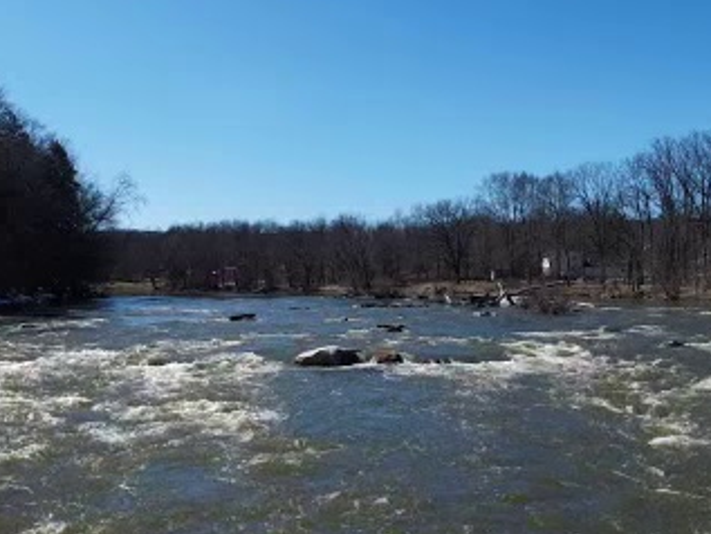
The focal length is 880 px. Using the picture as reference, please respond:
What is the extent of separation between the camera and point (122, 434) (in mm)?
16489

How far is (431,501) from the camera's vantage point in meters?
11.7

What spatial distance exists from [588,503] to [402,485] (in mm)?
2675

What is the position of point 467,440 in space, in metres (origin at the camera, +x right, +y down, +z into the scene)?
(1.99, 3.06, 15.39)

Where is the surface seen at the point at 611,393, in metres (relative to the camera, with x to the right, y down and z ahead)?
(5.99, 2.99, 20.00)

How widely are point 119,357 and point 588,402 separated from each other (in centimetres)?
1568

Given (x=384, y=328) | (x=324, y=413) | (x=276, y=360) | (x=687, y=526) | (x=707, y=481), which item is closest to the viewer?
(x=687, y=526)

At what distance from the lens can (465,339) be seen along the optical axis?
3489cm

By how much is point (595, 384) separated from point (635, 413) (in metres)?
4.17

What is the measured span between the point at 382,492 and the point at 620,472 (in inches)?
142

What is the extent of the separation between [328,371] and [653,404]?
32.2ft

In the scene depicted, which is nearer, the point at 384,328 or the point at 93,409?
the point at 93,409

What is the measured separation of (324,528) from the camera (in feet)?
35.1

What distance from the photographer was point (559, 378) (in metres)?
22.9

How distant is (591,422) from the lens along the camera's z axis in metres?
16.6

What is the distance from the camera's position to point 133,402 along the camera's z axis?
19899 mm

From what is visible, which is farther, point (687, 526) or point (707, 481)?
point (707, 481)

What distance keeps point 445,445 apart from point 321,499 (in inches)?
146

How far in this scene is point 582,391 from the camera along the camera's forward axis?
20.5m

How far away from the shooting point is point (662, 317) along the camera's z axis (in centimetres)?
4707

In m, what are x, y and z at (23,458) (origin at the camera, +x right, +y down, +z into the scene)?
(-5.04, 2.96, 14.61)

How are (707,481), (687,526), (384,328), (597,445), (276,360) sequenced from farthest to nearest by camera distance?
(384,328) > (276,360) > (597,445) > (707,481) > (687,526)

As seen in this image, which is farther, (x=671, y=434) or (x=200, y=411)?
(x=200, y=411)
